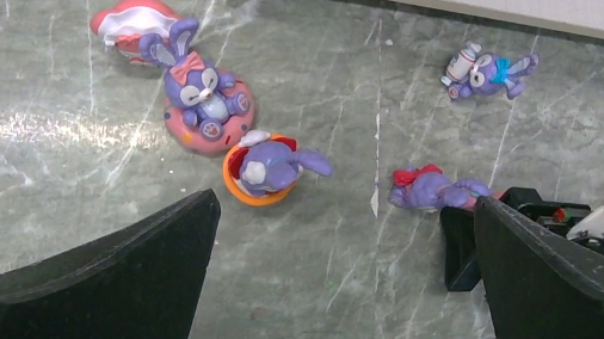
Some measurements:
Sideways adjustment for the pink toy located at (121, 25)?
14.1 centimeters left, approximately.
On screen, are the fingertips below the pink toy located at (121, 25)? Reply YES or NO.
YES.
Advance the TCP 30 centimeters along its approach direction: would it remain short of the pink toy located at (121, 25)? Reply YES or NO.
NO
